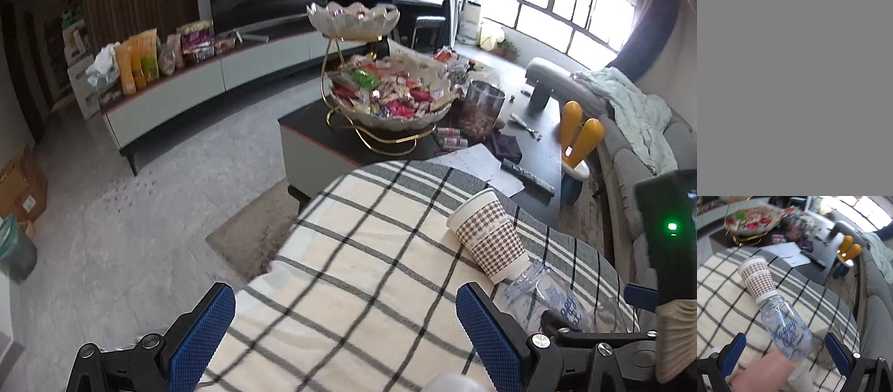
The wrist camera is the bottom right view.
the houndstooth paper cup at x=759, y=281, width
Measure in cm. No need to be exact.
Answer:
Looks like 6cm.
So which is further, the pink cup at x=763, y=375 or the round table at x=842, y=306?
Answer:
The farther one is the round table.
